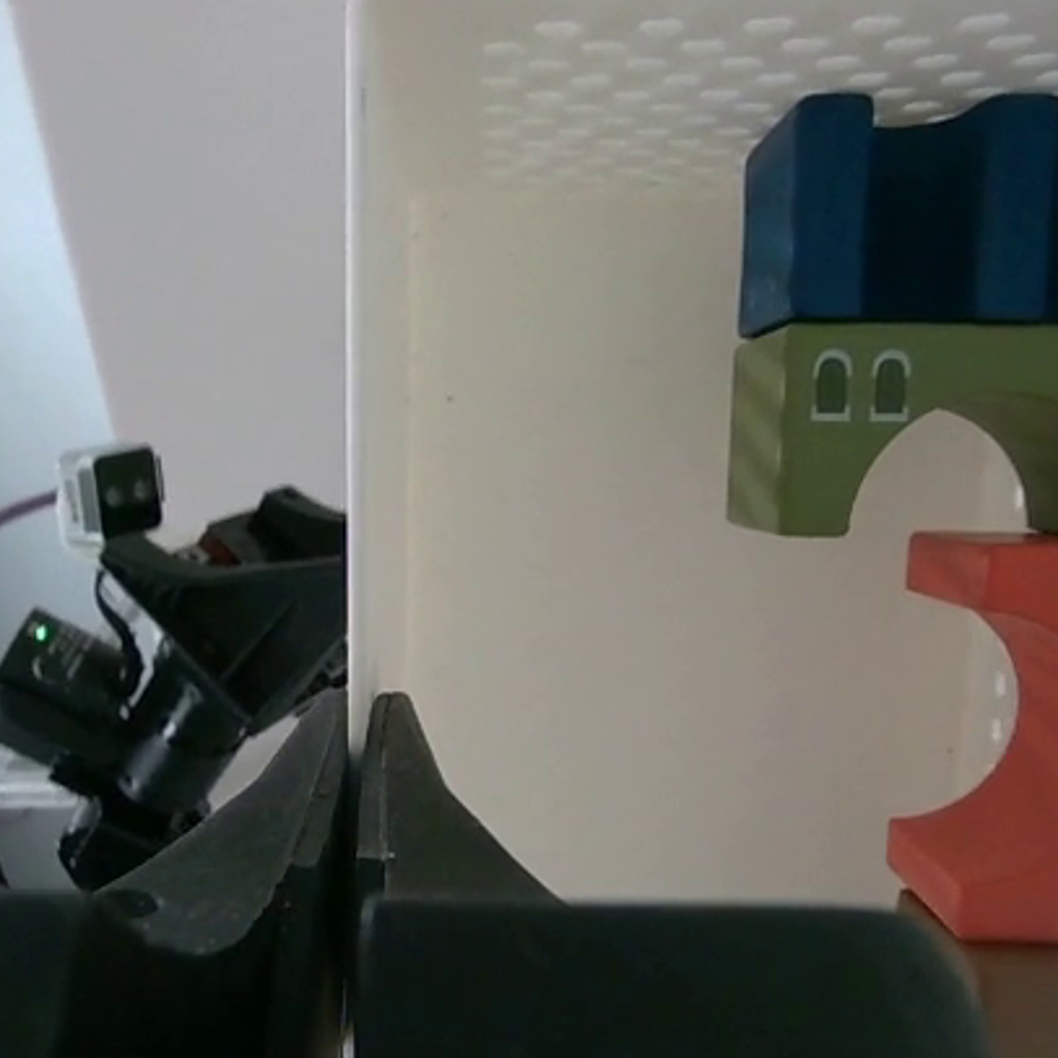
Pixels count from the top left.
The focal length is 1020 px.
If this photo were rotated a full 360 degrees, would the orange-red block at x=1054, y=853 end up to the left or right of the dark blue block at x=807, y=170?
right
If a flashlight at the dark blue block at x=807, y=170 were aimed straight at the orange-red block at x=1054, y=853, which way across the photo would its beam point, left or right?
right
